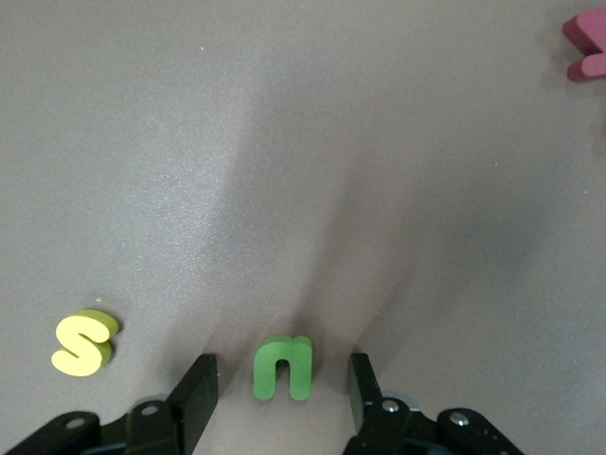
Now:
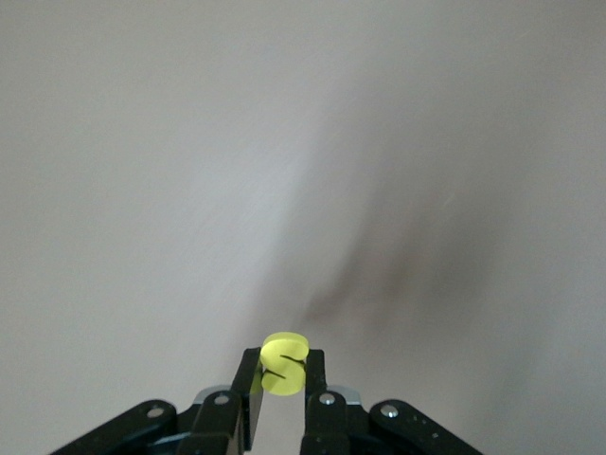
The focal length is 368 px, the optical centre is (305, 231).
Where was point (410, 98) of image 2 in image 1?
[40, 133]
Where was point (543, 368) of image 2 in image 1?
out of view
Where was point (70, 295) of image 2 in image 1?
out of view
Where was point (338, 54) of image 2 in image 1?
out of view
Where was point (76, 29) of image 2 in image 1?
out of view
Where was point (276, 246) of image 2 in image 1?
out of view
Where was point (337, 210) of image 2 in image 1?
out of view
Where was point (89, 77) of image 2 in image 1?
out of view
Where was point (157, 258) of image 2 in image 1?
out of view
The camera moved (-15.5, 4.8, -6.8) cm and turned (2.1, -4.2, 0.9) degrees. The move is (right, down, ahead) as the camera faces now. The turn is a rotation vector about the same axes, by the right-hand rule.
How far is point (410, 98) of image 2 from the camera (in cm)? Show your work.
In image 1: (40, 133)
Lens distortion: small
Corrected for the turn = (40, 133) rotated by (-2.1, 4.2, -0.9) degrees = (80, 155)
Shift in x = 80 - 410 = -330 px
Pixels from centre = 80 - 305 = -225 px
Depth = (focal length * move right - pixels from centre * move ahead) / shift = (368 * (-15.5) - (-225) * (-6.8)) / (-330) = (-5704 - 1530) / (-330) = -7234 / (-330) = 21.9 cm
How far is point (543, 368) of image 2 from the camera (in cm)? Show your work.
In image 1: out of view, so can't triangulate
Depth by eye: about 22.1 cm
